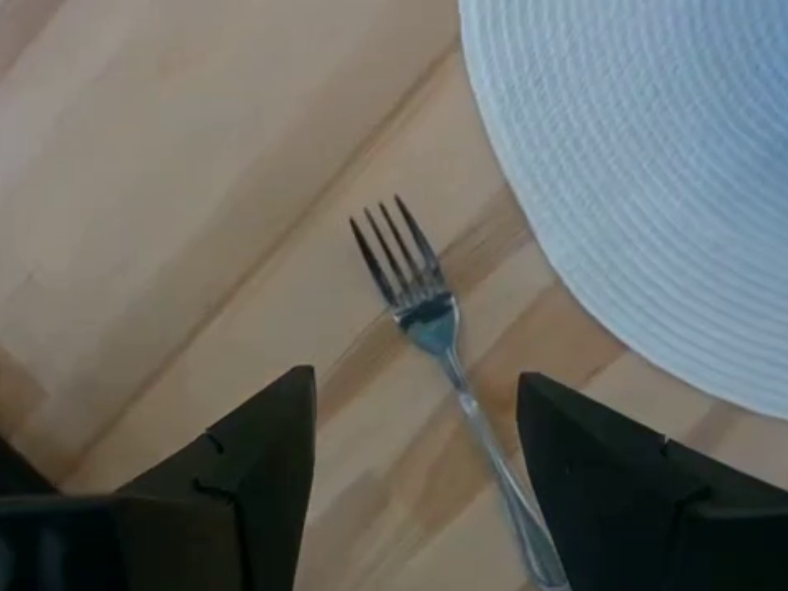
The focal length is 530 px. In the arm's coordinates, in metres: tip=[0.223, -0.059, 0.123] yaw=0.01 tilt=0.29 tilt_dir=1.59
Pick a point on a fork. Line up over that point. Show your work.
Fork: at (422, 302)
Spot straight below the gripper: (398, 331)
Gap right in the image ≈ 0.011 m
Gap up in the image ≈ 0.013 m
Image right, in the arm's axes = (cos(yaw), sin(yaw)) = (cos(0.01), sin(0.01)) = (1.000, 0.010)
Image up, in the arm's axes = (-sin(yaw), cos(yaw)) = (-0.010, 1.000)
Move = gap right × image right + gap up × image up = 0.011 × (1.000, 0.010) + 0.013 × (-0.010, 1.000) = (0.011, 0.013) m
New position = tip + move = (0.223, -0.059) + (0.011, 0.013) = (0.234, -0.046) m
Distance to move = √(0.011² + 0.013²) = 0.017 m
Lined up to begin with (within 0.02 m)? 0.017 < 0.02, so yes
